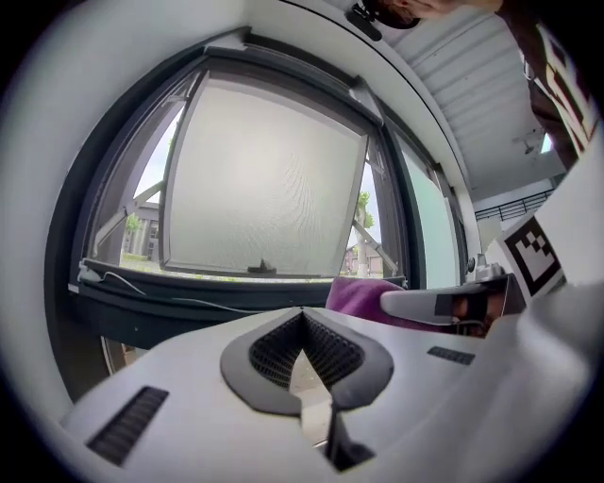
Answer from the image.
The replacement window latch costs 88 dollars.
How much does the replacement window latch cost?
The replacement window latch costs 88 dollars.
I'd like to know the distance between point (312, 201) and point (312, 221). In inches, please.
3.3
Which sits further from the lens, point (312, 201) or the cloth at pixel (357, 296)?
point (312, 201)
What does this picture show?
It shows a close wide-angle view from a gripper facing an open window with a frosted pane in a dark frame.
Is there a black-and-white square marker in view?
Yes, there is a black-and-white square marker on the right.
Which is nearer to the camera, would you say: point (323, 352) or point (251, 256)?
point (323, 352)
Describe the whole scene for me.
A fisheye view looks past a white gripper with dark, ridged fingertips towards a dark-framed window whose frosted pane is tilted open. Something purple is near the gripper, beside a device with a black-and-white square marker. Part of a person shows at the top, under a pale ribbed ceiling, and some greenery is visible outside.
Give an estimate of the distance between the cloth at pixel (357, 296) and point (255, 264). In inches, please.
17.9
